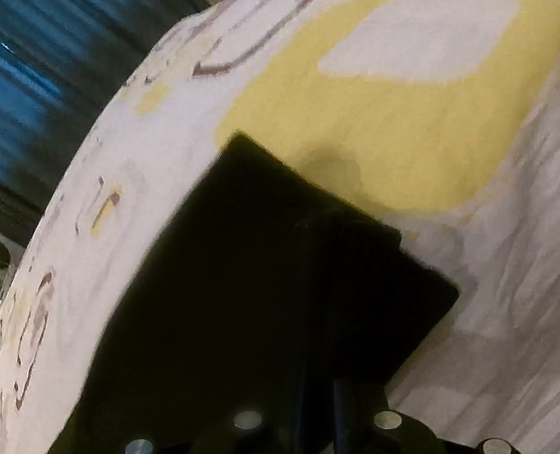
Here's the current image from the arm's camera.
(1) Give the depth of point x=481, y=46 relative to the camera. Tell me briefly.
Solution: The z-distance from the camera to point x=481, y=46 is 15.3 cm.
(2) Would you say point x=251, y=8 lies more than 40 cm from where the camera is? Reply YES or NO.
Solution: YES
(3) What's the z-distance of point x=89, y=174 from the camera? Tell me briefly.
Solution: Point x=89, y=174 lies at roughly 75.2 cm from the camera.
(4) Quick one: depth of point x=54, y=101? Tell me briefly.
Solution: The distance between the lens and point x=54, y=101 is 234.8 cm.
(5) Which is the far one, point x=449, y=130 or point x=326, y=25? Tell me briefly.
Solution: Given point x=449, y=130 and point x=326, y=25, the farther one from the lens is point x=326, y=25.
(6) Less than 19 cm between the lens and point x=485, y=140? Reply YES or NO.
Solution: YES
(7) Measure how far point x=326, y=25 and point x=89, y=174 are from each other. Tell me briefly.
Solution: The real-world distance between point x=326, y=25 and point x=89, y=174 is approximately 68.4 cm.
